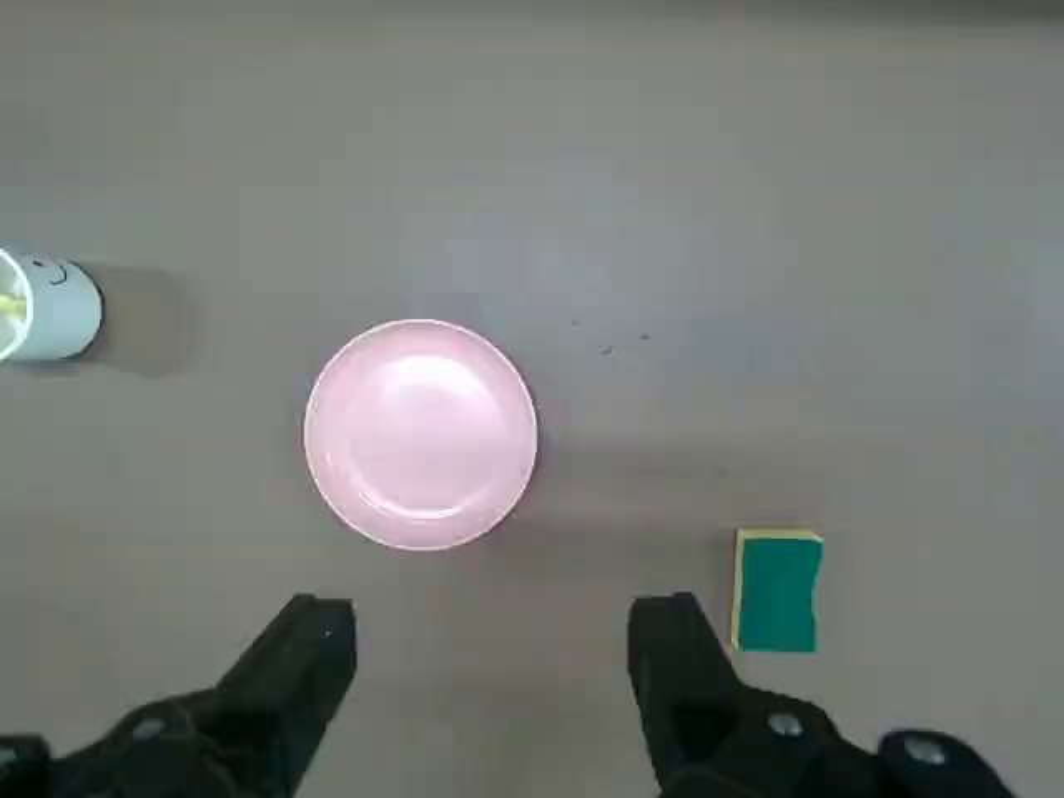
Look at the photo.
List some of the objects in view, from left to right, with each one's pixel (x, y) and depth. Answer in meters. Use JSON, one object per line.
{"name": "white cup", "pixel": [60, 315], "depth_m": 0.519}
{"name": "pink plate", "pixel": [421, 434], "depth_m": 0.565}
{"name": "green sponge", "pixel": [775, 569], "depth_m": 0.546}

